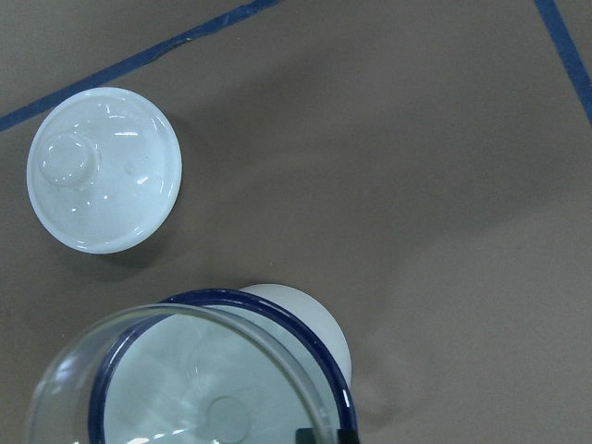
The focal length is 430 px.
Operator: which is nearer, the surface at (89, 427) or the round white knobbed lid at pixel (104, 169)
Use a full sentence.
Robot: Between the round white knobbed lid at pixel (104, 169) and the surface at (89, 427), the nearer to the camera turns out to be the surface at (89, 427).
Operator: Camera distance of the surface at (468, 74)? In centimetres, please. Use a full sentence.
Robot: The camera is separated from the surface at (468, 74) by 25.4 cm.
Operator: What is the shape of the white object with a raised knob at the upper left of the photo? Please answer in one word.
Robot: Round
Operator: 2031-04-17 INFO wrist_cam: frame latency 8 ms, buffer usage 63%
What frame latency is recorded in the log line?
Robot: The recorded frame latency is 8 ms.
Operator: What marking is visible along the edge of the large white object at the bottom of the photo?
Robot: A dark blue rim
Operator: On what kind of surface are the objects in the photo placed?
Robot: A plain, flat, greyish-brown surface with blue lines
